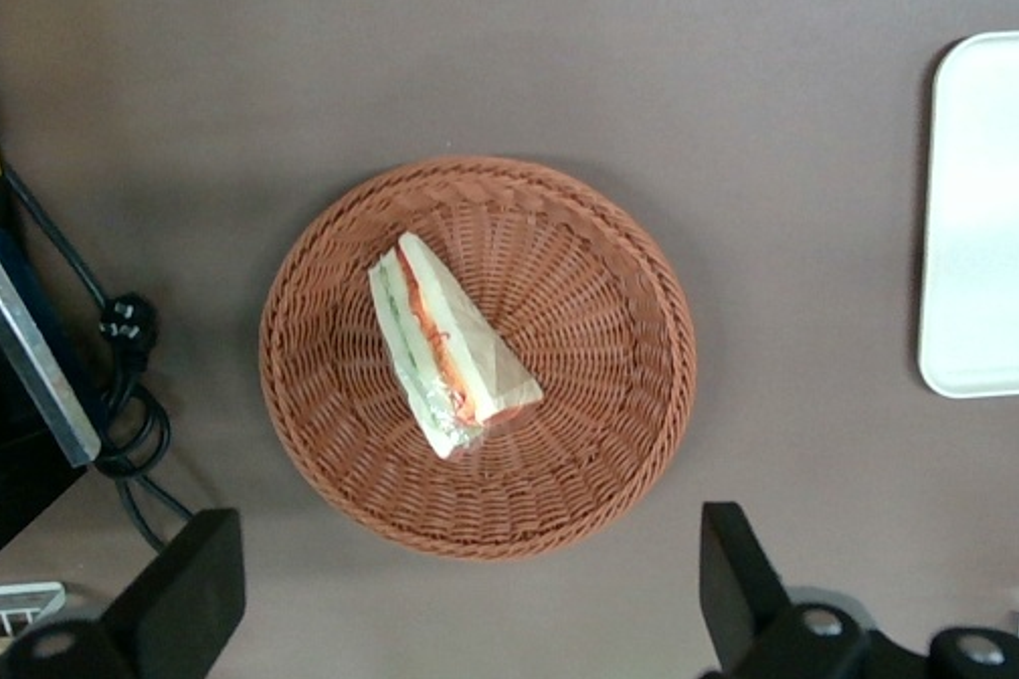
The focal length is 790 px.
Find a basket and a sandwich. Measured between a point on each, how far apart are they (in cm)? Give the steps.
Basket: pixel (619, 425), depth ≈ 57.6 cm
Sandwich: pixel (443, 346), depth ≈ 47.9 cm
Difference in the image plane ≈ 13.3 cm
Depth difference = 57.6 − 47.9 = 9.7 cm
Distance = √(difference in the image plane² + depth difference²) = √(13.3² + 9.7²) = 16.5 cm
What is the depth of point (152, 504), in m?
0.611
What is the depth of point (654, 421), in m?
0.552
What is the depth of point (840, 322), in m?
0.579
